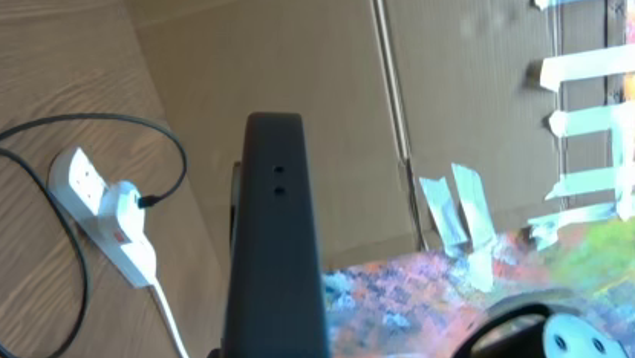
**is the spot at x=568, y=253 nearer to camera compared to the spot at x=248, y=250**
nope

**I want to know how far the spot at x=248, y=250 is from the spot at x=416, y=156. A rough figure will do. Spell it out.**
ninety-eight centimetres

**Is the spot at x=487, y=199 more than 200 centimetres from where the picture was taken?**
nope

